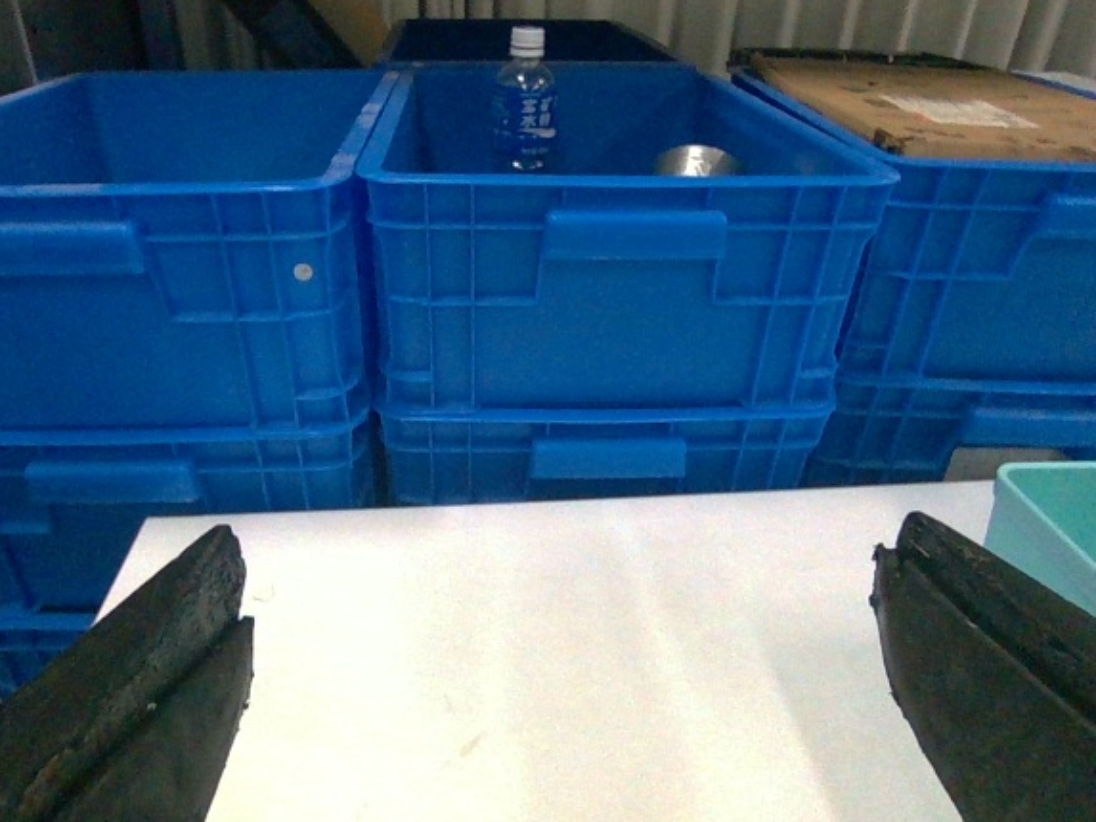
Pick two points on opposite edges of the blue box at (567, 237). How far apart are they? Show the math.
Real size ~ 29.5 cm
Edge pixels: (375, 237), (869, 237)
Size in pixels = 869 - 375 = 494 px
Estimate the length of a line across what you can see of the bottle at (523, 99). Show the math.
Real size ~ 5.9 cm
Edge pixels: (492, 99), (555, 99)
Size in pixels = 555 - 492 = 63 px
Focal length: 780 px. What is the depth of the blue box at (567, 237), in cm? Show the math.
Depth = focal length * real size / size in pixels = 780 * 29.5 / 494 = 46.6 cm
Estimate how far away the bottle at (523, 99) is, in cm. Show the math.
Depth = focal length * real size / size in pixels = 780 * 5.9 / 63 = 73.0 cm
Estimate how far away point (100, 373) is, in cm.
45.8
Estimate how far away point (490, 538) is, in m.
0.483
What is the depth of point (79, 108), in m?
0.706
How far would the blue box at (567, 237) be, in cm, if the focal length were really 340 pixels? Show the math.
Depth = focal length * real size / size in pixels = 340 * 29.5 / 494 = 20.3 cm
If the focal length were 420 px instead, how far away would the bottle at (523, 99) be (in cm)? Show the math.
Depth = focal length * real size / size in pixels = 420 * 5.9 / 63 = 39.3 cm
